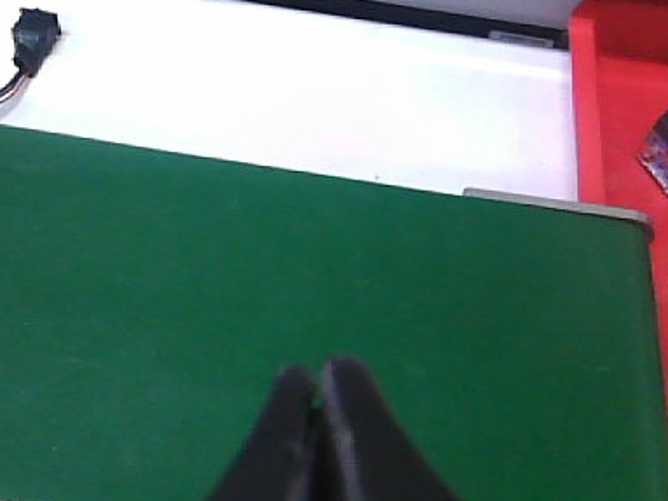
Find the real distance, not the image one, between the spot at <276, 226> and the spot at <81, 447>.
Looks like 0.109 meters.

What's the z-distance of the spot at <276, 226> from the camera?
I'd estimate 0.338 meters.

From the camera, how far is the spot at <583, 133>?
Maybe 0.430 meters.

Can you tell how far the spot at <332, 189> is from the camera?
Looks like 0.349 meters.

